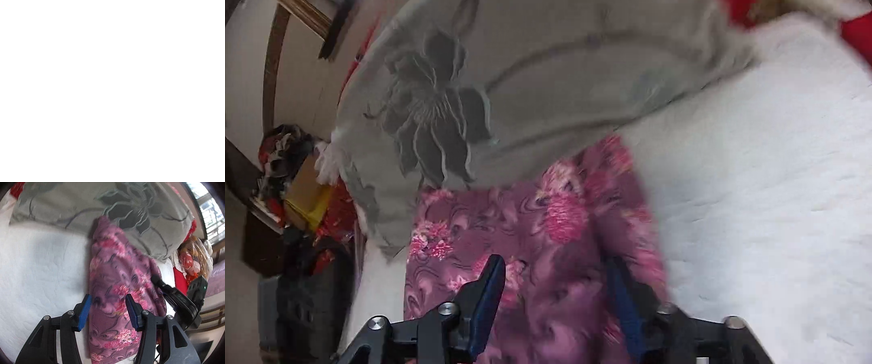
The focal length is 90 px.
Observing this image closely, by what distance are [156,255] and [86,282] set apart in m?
0.299

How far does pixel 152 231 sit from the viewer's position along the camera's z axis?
0.722 feet

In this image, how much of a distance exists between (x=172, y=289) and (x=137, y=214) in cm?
20.7

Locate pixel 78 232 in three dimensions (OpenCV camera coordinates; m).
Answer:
(-0.078, -0.105, 0.190)

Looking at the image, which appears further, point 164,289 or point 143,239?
point 143,239

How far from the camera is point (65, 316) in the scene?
65mm

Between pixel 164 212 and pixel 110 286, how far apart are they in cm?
26.0

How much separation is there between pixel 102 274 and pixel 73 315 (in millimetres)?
88

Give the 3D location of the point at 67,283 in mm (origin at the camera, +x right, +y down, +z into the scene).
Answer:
(-80, 18, 152)

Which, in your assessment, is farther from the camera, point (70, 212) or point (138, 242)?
point (138, 242)

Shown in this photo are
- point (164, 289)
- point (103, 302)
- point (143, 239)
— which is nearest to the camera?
point (103, 302)

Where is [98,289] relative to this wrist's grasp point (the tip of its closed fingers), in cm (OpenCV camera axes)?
(-1.7, -0.8, 0.9)

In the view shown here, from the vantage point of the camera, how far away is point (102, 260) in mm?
156

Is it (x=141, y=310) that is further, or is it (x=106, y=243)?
(x=106, y=243)

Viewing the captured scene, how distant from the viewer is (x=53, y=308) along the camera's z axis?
12.2 cm

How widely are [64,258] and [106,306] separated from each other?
0.414ft

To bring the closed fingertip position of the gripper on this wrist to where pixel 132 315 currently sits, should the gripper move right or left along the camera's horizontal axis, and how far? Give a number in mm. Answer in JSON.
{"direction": "right", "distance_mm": 24}

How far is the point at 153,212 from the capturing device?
17.2 cm

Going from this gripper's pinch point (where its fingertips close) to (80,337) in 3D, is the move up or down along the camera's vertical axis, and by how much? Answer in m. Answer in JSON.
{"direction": "down", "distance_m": 0.093}

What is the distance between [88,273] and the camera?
0.584 feet

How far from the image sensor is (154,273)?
0.729ft

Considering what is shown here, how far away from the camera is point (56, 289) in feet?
0.452

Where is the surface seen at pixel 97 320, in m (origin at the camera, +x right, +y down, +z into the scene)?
(-0.018, 0.076, 0.125)

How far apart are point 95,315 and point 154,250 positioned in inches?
11.71

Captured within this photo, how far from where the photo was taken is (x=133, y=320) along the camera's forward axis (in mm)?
75

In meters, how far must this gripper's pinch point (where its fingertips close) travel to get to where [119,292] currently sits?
0.018

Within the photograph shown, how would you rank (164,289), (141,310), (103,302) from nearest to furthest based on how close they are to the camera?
(141,310), (103,302), (164,289)
